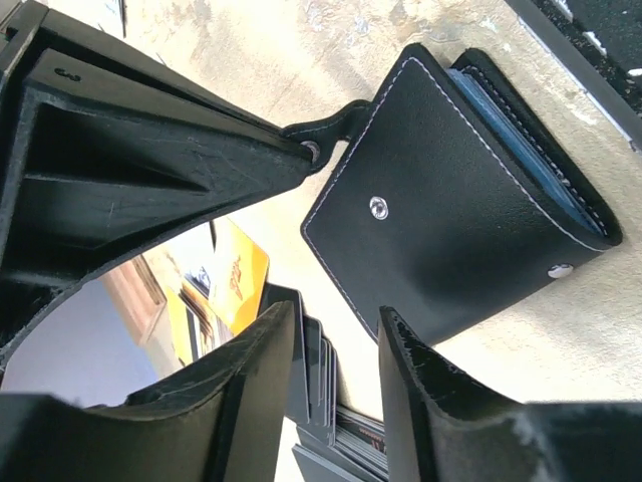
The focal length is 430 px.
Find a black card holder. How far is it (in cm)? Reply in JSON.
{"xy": [440, 236], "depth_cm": 14.1}
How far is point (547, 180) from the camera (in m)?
0.12
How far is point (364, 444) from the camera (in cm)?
25.1
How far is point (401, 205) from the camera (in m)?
0.15
